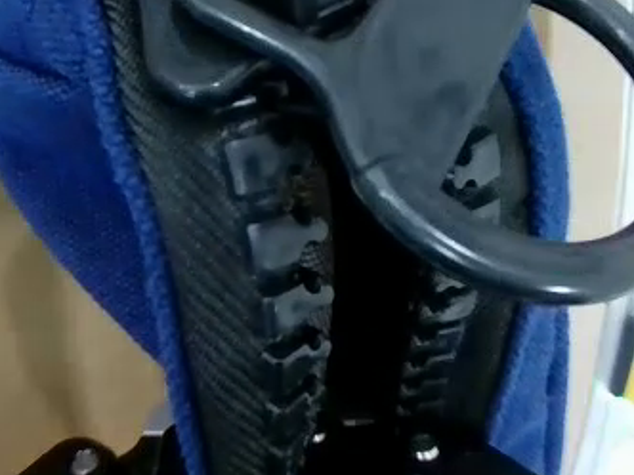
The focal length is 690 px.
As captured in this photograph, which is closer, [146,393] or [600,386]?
[146,393]

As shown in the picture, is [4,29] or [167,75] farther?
[4,29]

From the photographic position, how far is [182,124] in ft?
0.219

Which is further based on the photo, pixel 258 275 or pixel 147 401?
pixel 147 401

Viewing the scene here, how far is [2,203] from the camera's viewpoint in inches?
7.47

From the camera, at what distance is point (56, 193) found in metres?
0.093

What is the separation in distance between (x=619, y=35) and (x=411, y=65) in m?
0.042

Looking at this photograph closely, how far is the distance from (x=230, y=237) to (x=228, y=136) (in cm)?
1.0

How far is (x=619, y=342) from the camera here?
1.870 ft

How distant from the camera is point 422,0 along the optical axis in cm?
7.2

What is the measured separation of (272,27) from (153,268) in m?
0.028

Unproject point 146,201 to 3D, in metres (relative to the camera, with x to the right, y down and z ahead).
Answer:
(-0.018, -0.004, 0.070)

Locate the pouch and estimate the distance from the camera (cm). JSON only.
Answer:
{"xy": [56, 92], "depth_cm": 8.1}

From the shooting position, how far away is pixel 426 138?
6.8 cm

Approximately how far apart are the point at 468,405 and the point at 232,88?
0.062 meters

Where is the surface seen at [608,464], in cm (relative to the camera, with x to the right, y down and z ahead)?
(28.3, 22.4, 60.9)

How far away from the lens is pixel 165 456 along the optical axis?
100 mm

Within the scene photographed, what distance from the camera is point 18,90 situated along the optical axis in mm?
86
